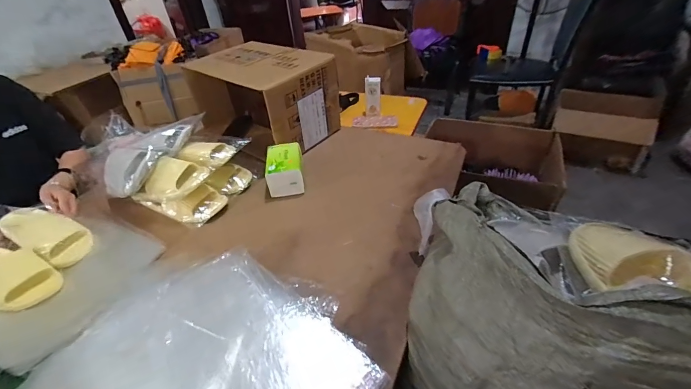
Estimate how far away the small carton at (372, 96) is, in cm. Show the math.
Opposite edges: (372, 76), (372, 116)
Real span ≈ 14.0 cm
Span in the image = 116 - 76 = 40 px
Focal length ≈ 320 px
Distance = focal length × real span / span in the image = 320 × 14.0 / 40 = 112.0 cm
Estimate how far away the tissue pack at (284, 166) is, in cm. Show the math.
Opposite edges: (284, 143), (284, 197)
Real span ≈ 14.1 cm
Span in the image = 197 - 143 = 54 px
Distance = focal length × real span / span in the image = 320 × 14.1 / 54 = 83.6 cm
